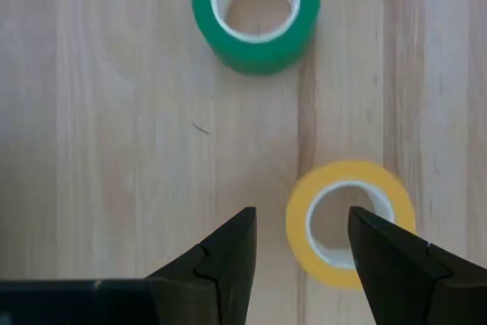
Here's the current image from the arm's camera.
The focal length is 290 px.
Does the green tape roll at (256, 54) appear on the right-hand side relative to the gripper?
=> No
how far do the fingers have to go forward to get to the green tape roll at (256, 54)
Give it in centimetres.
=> Something like 5.0 centimetres.
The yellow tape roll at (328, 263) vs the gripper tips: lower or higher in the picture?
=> In the picture, the yellow tape roll at (328, 263) appears lower than the gripper tips.
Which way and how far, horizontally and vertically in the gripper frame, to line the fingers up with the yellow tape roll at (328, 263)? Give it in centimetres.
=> Move the gripper 1.6 centimetres to the right and 3.5 centimetres down.
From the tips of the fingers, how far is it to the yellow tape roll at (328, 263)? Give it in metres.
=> It measures 0.041 metres.
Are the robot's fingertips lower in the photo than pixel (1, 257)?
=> No.
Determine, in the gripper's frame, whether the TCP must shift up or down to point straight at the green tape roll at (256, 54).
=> In the end effector's frame, pointing straight at the green tape roll at (256, 54) requires the gripper to move up.
